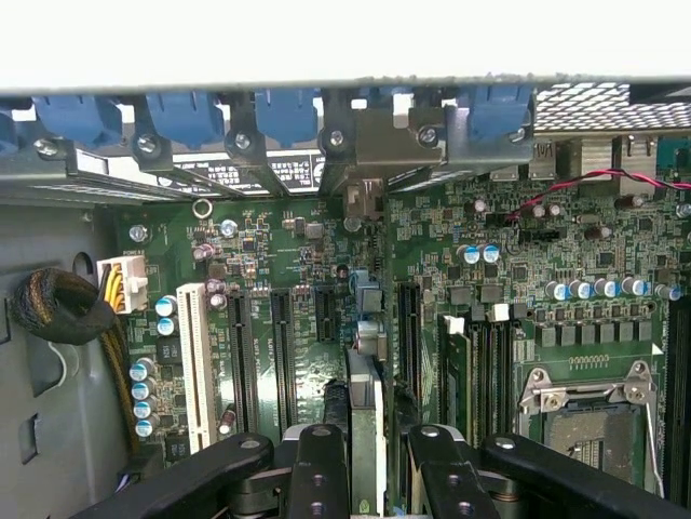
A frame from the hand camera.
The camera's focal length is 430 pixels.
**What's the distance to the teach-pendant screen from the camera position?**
I can't spot any teach-pendant screen.

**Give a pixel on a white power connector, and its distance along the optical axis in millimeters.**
x=126, y=283, 176 mm

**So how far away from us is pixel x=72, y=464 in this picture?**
about 166 mm

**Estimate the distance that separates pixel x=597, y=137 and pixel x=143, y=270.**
about 208 mm

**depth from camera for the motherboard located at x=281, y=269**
about 203 mm

